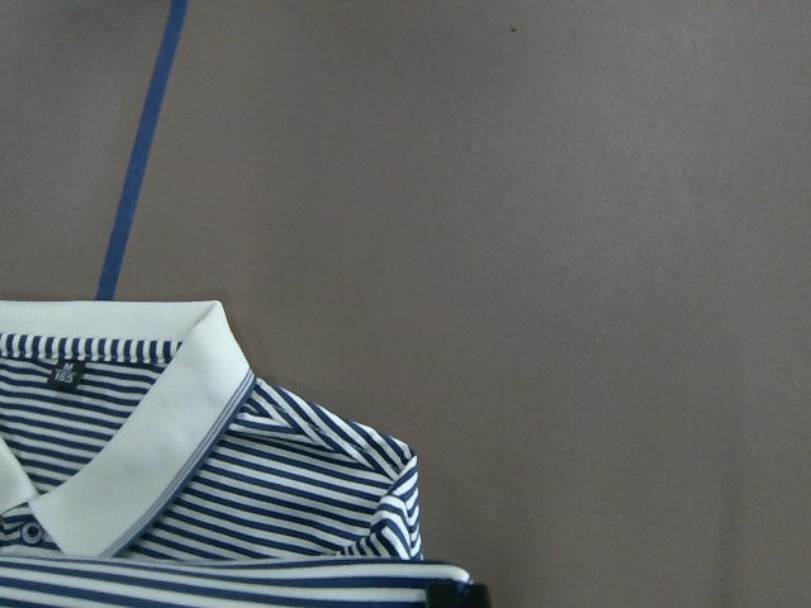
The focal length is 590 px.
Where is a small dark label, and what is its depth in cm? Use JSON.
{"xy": [66, 376], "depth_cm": 28.5}
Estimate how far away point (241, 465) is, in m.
0.267
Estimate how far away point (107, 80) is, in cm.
32.4
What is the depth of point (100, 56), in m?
0.328
